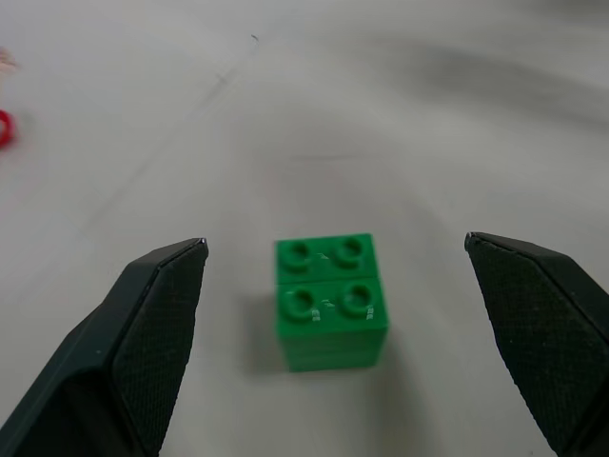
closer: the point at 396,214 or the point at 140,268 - the point at 140,268
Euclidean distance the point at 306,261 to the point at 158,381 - 59 mm
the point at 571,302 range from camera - 64 mm
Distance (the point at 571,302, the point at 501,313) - 22 mm
